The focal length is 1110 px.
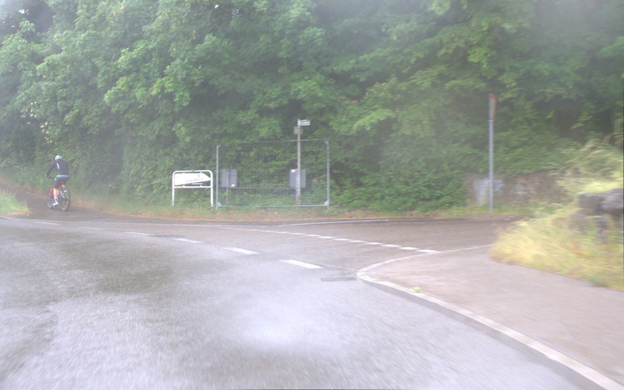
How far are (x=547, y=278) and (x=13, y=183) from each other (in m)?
32.2

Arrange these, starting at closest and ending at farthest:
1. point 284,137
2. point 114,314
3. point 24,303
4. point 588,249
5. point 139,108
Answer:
point 114,314 < point 24,303 < point 588,249 < point 284,137 < point 139,108

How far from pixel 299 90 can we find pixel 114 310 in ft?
61.5

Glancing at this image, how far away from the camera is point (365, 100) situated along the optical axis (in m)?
29.9

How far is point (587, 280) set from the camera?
13724mm

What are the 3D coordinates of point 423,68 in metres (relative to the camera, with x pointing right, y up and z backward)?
(3.19, 3.42, -31.21)

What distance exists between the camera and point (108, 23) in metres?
34.5

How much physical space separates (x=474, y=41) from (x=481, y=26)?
42 cm

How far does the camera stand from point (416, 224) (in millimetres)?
26881

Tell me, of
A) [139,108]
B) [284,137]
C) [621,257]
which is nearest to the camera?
[621,257]

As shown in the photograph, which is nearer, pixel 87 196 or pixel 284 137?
pixel 284 137

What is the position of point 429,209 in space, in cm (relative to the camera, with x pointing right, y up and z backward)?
(313, -48, -2927)

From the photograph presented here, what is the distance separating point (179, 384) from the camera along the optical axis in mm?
8012

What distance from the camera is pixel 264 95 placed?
30504 mm

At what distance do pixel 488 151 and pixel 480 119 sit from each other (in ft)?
6.75

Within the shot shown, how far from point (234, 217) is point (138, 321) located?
19682 millimetres

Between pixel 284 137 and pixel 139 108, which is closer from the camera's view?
pixel 284 137

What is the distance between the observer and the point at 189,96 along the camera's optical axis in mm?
29876

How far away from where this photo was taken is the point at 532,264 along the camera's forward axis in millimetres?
15705

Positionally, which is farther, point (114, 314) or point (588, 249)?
point (588, 249)

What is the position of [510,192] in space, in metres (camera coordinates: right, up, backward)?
(5.24, -0.03, -29.04)

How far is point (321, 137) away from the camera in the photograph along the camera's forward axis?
3046cm

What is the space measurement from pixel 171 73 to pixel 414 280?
1985cm
